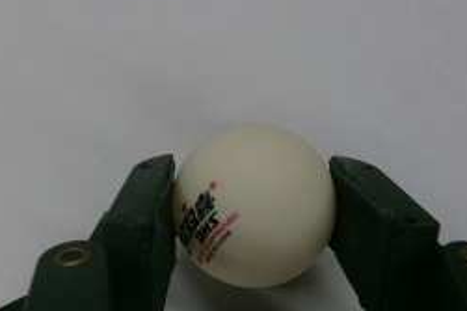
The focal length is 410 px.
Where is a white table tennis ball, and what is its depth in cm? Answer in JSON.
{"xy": [253, 189], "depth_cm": 7.1}
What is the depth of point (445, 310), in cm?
6.3
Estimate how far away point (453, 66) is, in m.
0.156
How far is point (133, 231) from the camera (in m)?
0.069
